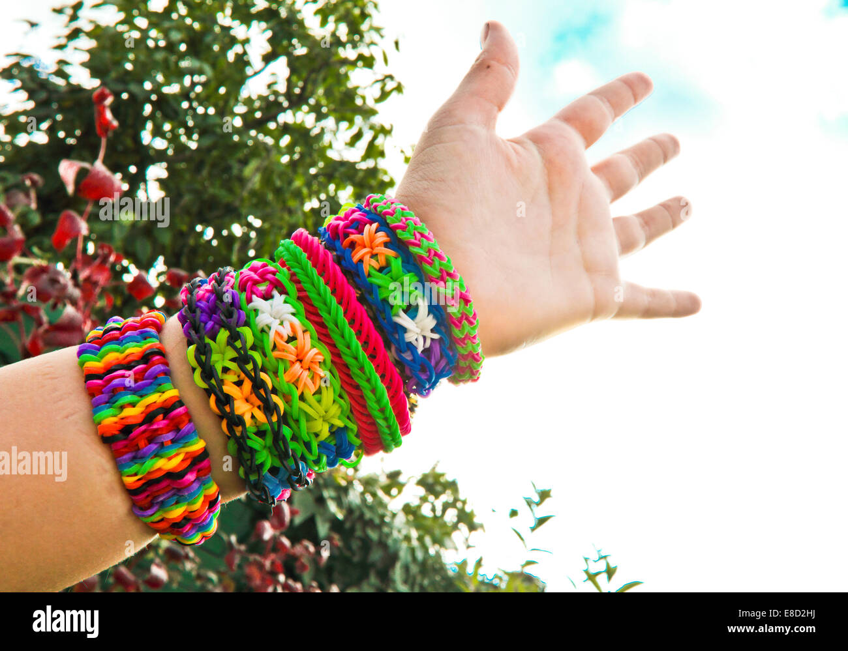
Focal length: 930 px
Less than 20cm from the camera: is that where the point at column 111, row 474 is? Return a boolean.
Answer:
False
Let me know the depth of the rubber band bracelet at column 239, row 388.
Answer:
The distance from the camera to the rubber band bracelet at column 239, row 388 comes out to 25.4cm.
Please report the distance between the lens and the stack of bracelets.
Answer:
The z-distance from the camera to the stack of bracelets is 25.8cm.
